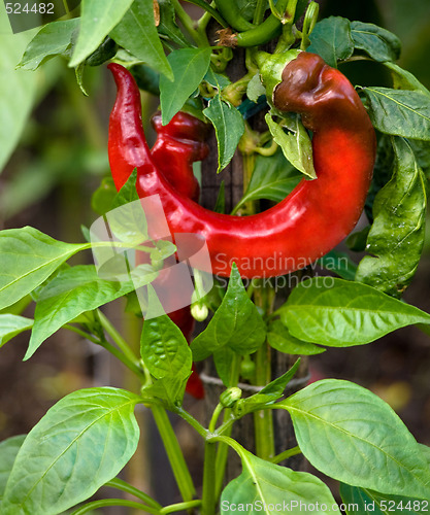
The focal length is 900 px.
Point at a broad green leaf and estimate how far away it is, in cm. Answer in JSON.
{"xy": [397, 227], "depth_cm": 33.7}
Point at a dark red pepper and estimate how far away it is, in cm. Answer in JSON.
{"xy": [301, 207], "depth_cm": 34.0}
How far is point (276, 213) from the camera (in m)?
0.34
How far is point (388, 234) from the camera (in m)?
0.34
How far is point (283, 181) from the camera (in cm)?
35.6
